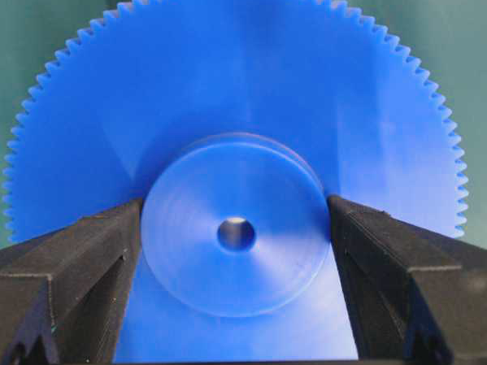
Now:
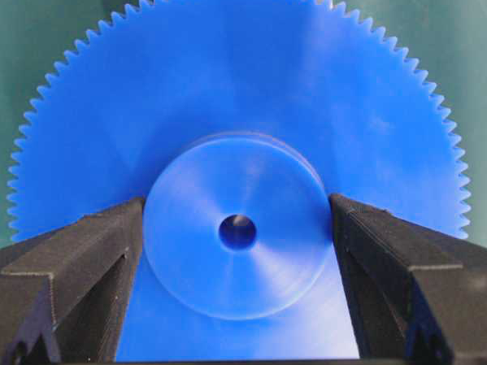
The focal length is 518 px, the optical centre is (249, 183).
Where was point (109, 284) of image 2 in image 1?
on the gripper
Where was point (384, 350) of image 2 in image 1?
on the gripper
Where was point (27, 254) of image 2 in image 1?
on the gripper
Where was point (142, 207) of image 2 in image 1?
moved
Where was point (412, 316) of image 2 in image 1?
on the gripper
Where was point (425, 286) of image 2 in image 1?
on the gripper
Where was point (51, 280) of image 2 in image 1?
on the gripper
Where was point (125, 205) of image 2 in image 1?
on the gripper
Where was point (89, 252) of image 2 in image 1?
on the gripper
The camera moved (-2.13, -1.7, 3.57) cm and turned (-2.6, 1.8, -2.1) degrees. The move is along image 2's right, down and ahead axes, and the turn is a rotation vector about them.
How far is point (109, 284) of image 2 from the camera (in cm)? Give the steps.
Same point in image 1: it moves with the camera, so can't triangulate
Depth by eye ≈ 13.9 cm
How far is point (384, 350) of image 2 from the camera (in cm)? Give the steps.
Same point in image 1: it moves with the camera, so can't triangulate
Depth by eye ≈ 12.2 cm
